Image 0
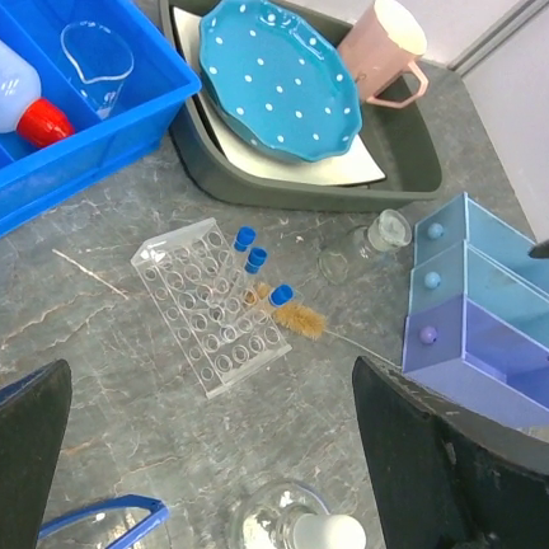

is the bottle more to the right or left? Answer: Right.
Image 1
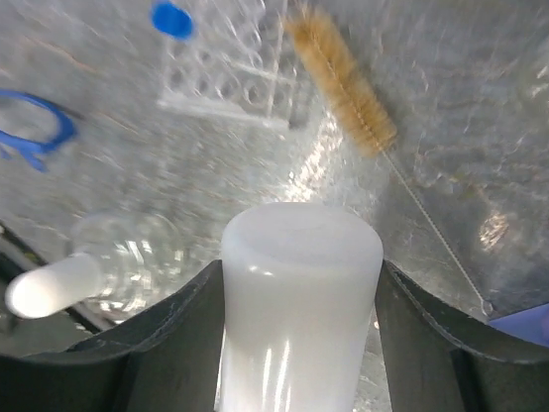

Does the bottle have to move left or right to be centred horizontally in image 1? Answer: Right.
